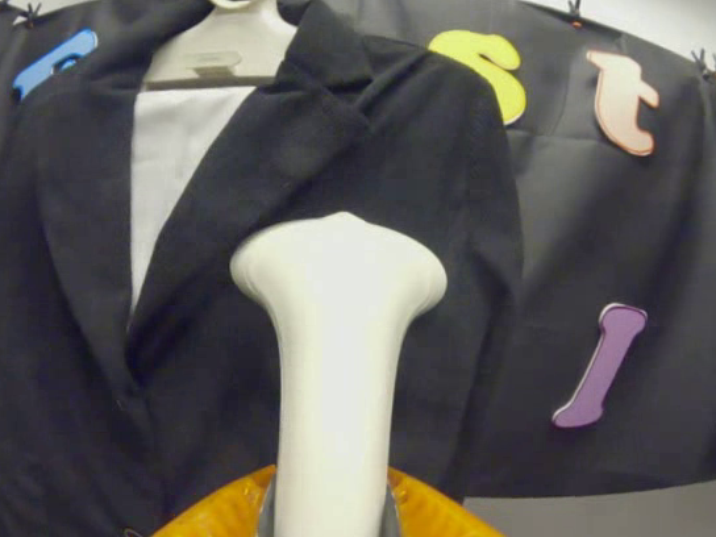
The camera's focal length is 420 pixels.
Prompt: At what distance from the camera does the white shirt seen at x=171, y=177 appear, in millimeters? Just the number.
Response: 245

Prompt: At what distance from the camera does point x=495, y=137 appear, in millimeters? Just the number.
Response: 269

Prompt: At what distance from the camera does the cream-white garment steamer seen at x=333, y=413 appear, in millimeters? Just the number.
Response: 118

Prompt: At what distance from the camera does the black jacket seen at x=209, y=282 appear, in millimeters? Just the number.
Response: 228

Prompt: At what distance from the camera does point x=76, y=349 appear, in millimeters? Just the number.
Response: 218

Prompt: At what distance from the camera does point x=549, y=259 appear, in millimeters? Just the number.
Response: 712

